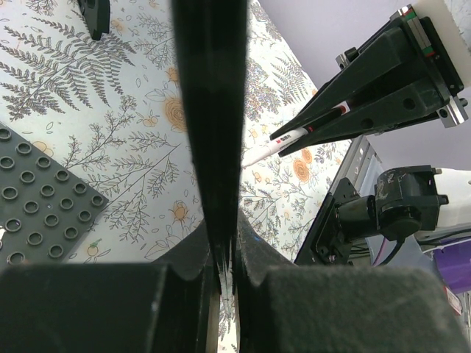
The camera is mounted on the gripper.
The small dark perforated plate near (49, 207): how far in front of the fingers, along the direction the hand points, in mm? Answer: about 36 mm
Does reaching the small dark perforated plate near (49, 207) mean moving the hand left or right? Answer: left
